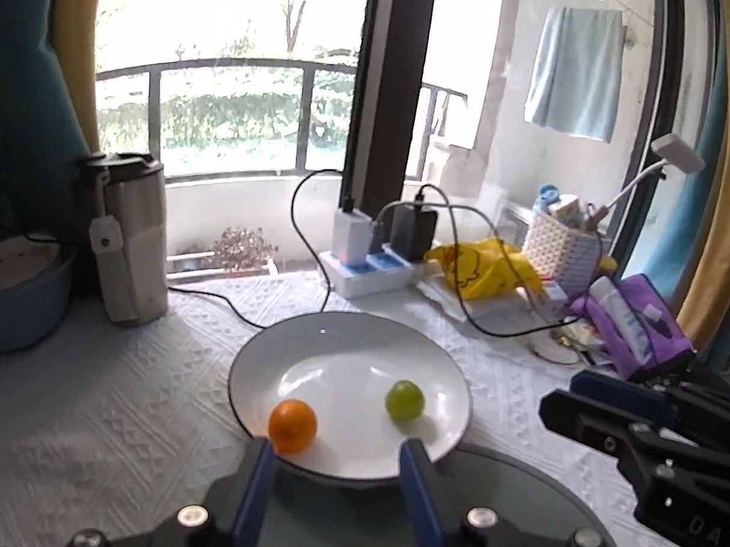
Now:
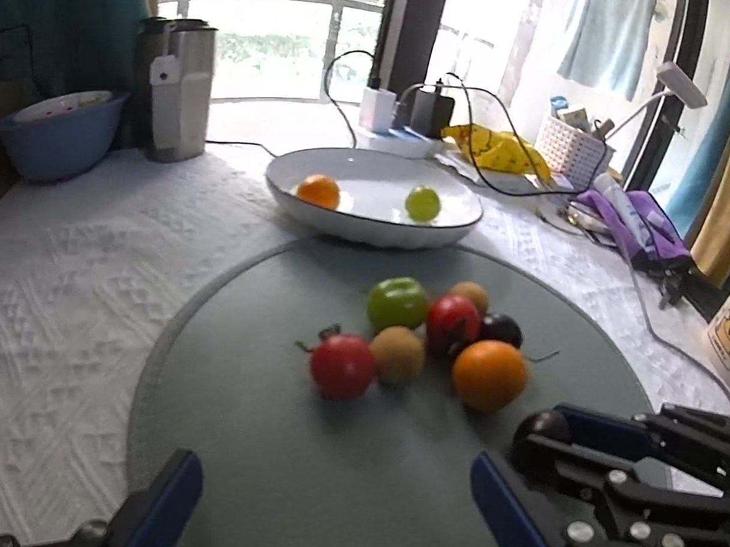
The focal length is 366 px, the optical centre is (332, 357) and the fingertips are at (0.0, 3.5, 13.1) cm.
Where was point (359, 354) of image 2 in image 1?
out of view
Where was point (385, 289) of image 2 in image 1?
out of view
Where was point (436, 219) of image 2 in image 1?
[418, 425]
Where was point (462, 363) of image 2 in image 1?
out of view
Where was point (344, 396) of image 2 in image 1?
out of view
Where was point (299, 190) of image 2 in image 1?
[270, 429]
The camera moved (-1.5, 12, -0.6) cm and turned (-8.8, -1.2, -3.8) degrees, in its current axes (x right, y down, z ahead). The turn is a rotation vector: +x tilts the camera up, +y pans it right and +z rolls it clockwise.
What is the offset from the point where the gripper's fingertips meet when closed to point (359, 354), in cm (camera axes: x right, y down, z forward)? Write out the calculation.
In image 1: out of view, so can't triangulate
Estimated depth: about 14.9 cm
Right of the camera = (x - centre x) * depth / focal length = (359 - 332) * 14.9 / 366 = 1.1 cm
Down from the camera = (y - centre y) * depth / focal length = (354 - 357) * 14.9 / 366 = -0.1 cm
Offset = (right, down, depth) - fingertips = (1.1, -0.1, 14.9) - (0.0, 3.5, 13.1) = (1.1, -3.6, 1.8) cm
If I closed now, would that point be between the fingertips? no
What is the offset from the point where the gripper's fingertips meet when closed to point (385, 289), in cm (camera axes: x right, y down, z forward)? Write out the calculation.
In image 1: out of view, so can't triangulate
Estimated depth: about 17.7 cm
Right of the camera = (x - centre x) * depth / focal length = (385 - 332) * 17.7 / 366 = 2.6 cm
Down from the camera = (y - centre y) * depth / focal length = (289 - 357) * 17.7 / 366 = -3.3 cm
Offset = (right, down, depth) - fingertips = (2.6, -3.3, 17.7) - (0.0, 3.5, 13.1) = (2.6, -6.8, 4.6) cm
If I closed now, would that point be between the fingertips? no
